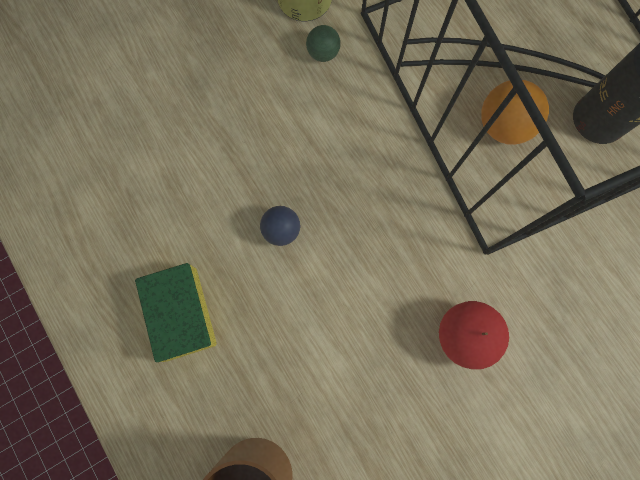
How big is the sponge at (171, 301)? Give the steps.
True size ≈ 8.7 cm
Edge pixels: (163, 270), (186, 354)
Size in the image = √((186 − 163)² + (354 − 270)²) = 87 px
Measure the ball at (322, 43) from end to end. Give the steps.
True size ≈ 3.8 cm
Edge pixels: (306, 43), (340, 43)
Size in the image = 340 − 306 = 34 px
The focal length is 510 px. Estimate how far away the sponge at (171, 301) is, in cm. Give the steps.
Distance = focal length × true size ÷ size in the image = 510 × 8.7 ÷ 87 = 51.0 cm
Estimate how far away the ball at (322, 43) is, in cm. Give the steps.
Distance = focal length × true size ÷ size in the image = 510 × 3.8 ÷ 34 = 57.0 cm
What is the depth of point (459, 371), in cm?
53.0
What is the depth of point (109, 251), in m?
0.56
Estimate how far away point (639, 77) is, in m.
0.47
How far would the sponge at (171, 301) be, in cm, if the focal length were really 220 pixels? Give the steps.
Distance = focal length × true size ÷ size in the image = 220 × 8.7 ÷ 87 = 22.0 cm
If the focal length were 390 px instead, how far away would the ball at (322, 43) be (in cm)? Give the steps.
Distance = focal length × true size ÷ size in the image = 390 × 3.8 ÷ 34 = 43.6 cm
